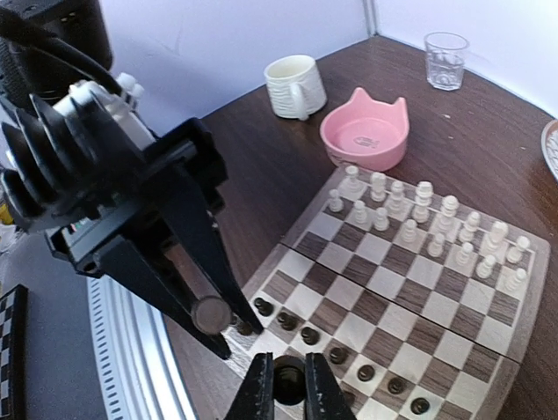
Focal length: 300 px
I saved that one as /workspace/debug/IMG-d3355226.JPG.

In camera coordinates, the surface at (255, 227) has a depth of 398 millimetres.
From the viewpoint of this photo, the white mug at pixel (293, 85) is 454 millimetres away.
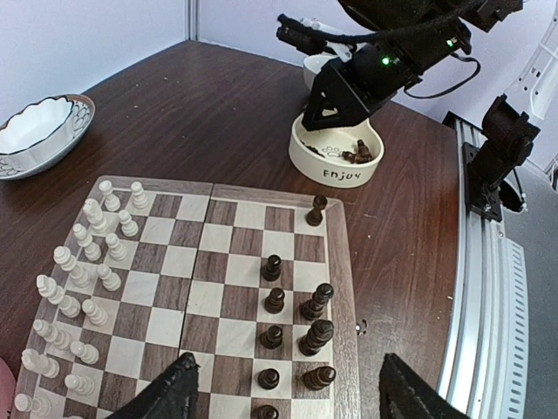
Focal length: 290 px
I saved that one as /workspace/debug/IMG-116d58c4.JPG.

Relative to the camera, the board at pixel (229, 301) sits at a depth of 232 millimetres.
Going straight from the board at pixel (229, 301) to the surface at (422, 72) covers 267 millimetres.
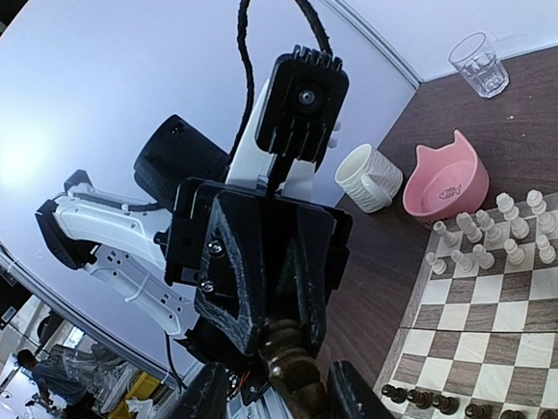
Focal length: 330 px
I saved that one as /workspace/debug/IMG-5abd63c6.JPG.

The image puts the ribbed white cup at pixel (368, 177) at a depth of 516 millimetres.
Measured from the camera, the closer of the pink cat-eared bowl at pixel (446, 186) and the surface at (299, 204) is the surface at (299, 204).
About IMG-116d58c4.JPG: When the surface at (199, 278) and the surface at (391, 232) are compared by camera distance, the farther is the surface at (391, 232).
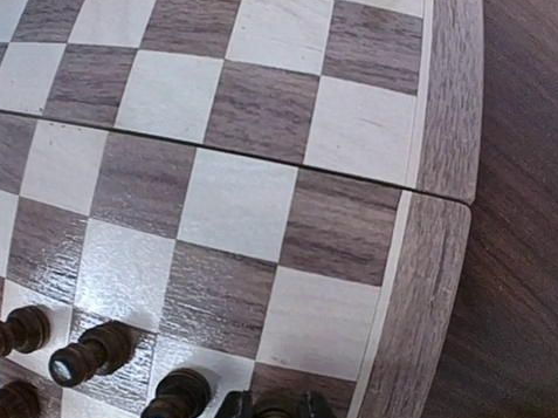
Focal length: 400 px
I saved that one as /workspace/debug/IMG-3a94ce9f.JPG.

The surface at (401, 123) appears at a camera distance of 114 millimetres.
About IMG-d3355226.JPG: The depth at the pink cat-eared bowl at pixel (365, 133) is 437 millimetres.
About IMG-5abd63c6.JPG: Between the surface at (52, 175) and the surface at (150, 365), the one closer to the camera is the surface at (52, 175).
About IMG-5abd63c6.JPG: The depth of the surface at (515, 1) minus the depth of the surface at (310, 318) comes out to 269 millimetres.
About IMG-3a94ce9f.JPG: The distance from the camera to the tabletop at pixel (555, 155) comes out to 137 millimetres.
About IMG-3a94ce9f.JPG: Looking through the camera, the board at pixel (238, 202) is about 114 millimetres away.
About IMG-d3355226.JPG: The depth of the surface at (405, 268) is 279 millimetres.
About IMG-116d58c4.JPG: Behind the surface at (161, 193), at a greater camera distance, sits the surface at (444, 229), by 61 millimetres.
